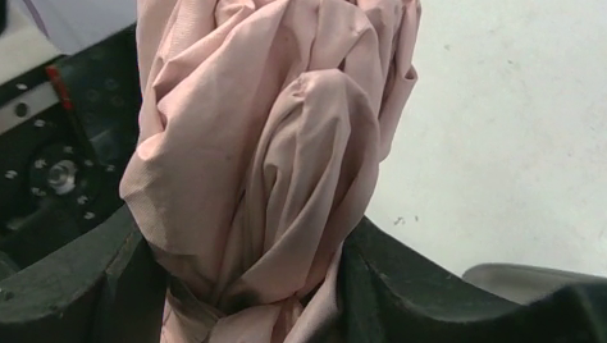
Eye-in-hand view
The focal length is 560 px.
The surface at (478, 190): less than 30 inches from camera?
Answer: yes
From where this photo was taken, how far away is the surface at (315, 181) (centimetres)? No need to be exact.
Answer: The depth is 9 centimetres.
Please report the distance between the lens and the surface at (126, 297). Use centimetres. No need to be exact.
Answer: Depth: 8 centimetres.
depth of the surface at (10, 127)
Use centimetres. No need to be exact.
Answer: That's 21 centimetres.
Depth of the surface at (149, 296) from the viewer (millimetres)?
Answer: It's about 100 millimetres away.
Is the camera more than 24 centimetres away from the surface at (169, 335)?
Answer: no
